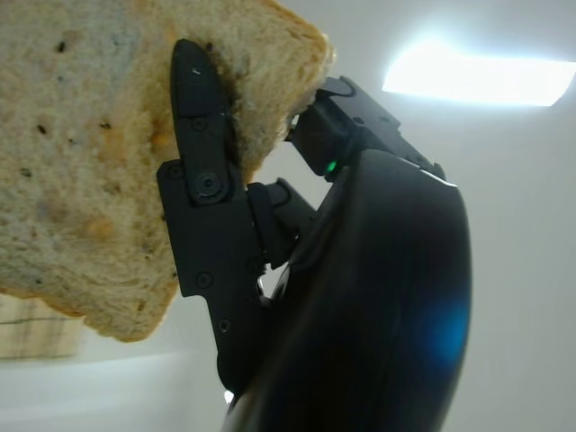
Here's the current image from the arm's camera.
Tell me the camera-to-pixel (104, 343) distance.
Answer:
approximately 10.1 ft
